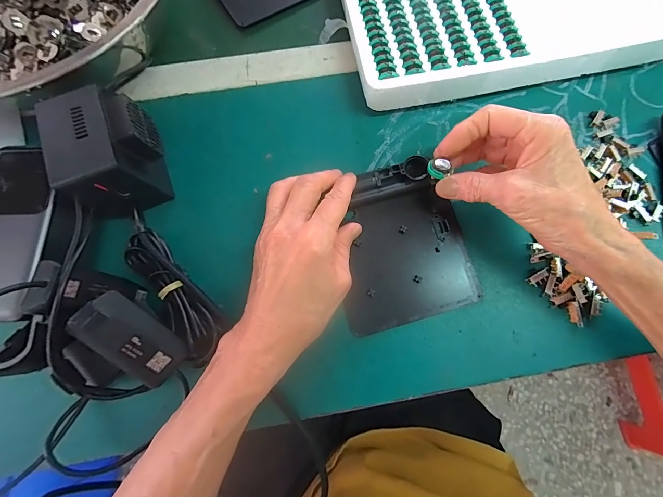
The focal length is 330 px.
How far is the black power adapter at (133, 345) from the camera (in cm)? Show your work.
Edge pixels: (82, 306), (176, 370)
Real size: about 7.6 cm
Apparent size = sqrt((176 - 82)^2 + (370 - 306)^2) = 114 px
Distance = focal length * real size / apparent size = 330 * 7.6 / 114 = 22.0 cm
